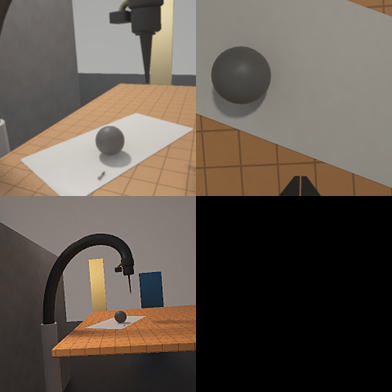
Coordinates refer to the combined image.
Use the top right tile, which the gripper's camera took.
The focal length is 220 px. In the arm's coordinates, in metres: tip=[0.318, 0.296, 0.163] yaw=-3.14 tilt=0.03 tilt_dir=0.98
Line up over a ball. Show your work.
Ball: pixel (241, 75)
Going straight down, the gripper lands at: (303, 126)
Gap right in the image ≈ -0.064 m
Gap up in the image ≈ 0.064 m
Image right, in the arm's axes = (cos(yaw), sin(yaw)) = (cos(-3.14), sin(-3.14)) = (-1.000, -0.002)
Image up, in the arm's axes = (-sin(yaw), cos(yaw)) = (0.002, -1.000)
Move = gap right × image right + gap up × image up = -0.064 × (-1.000, -0.002) + 0.064 × (0.002, -1.000) = (0.064, -0.064) m
Target = tip + move = (0.318, 0.296) + (0.064, -0.064) = (0.382, 0.232) m
Length of the move = √(0.064² + (-0.064)²) = 0.091 m
Lined up before moving (within 0.02 m)? 0.091 ≥ 0.02, so no
